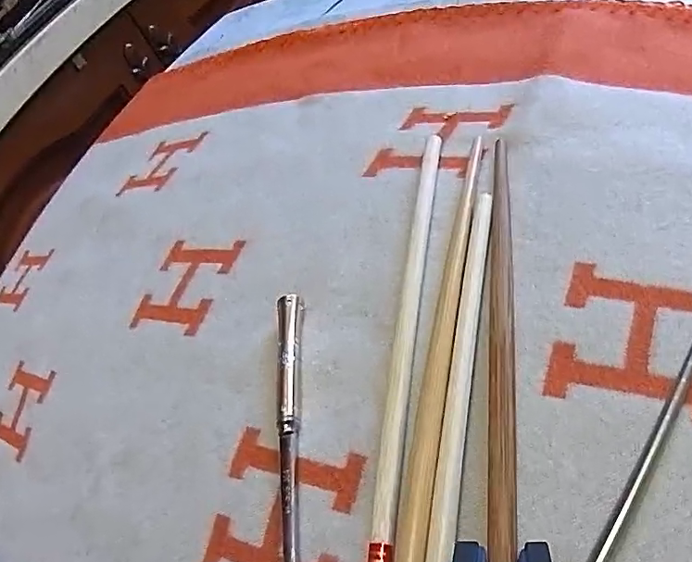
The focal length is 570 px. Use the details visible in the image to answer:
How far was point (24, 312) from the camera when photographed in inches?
10.68

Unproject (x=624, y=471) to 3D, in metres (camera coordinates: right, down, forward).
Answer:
(0.060, 0.041, 0.108)

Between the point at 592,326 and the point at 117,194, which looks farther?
the point at 117,194

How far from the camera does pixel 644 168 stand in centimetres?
15.7

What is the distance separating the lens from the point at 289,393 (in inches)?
6.12

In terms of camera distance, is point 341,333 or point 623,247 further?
point 341,333

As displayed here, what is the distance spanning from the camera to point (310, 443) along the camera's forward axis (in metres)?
0.146

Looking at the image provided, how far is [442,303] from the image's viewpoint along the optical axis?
0.506ft

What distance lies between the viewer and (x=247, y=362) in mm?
174

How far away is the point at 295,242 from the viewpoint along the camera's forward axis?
0.197 m

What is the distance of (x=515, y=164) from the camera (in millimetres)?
178

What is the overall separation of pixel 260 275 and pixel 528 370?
99 mm

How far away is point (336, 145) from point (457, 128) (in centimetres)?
4.9

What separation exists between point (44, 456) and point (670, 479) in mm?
218

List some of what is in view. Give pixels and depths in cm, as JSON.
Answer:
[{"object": "long-handled metal spoon", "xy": [290, 493], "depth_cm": 13.8}, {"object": "dark brown chopstick", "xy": [501, 345], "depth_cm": 13.7}, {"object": "thin metal chopstick", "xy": [649, 456], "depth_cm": 10.6}]

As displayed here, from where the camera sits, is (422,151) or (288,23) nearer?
(422,151)

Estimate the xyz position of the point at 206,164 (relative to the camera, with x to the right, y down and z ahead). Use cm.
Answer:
(-6.8, -5.6, 26.1)

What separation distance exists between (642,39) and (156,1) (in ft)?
1.519
